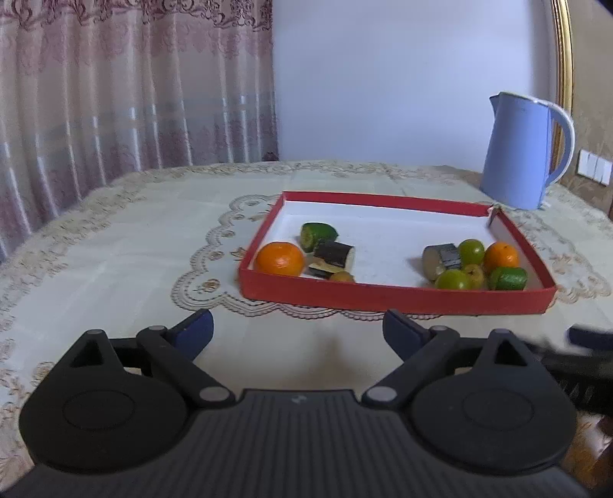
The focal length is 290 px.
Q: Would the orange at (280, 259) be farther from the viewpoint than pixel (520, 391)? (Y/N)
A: Y
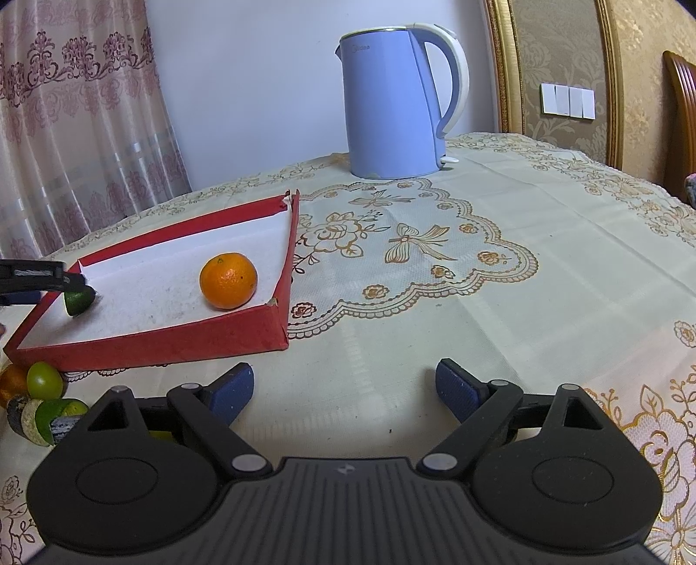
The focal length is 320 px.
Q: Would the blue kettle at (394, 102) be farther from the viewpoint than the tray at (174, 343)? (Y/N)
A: Y
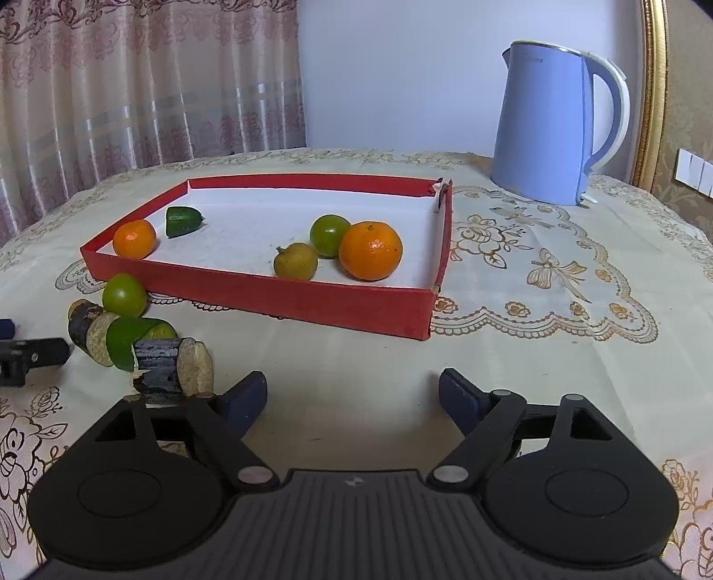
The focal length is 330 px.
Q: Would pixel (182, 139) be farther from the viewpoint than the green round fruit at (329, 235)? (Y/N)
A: Y
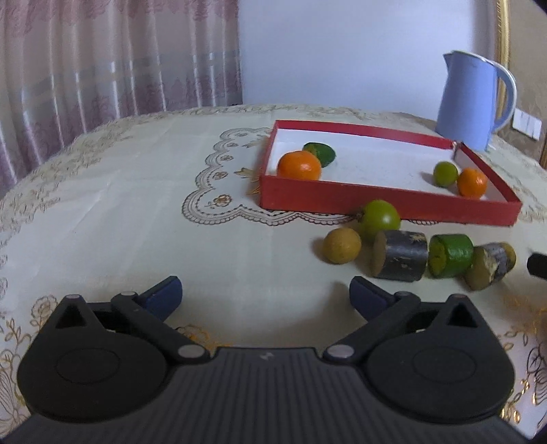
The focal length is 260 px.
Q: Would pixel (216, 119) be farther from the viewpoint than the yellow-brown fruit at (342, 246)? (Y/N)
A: Y
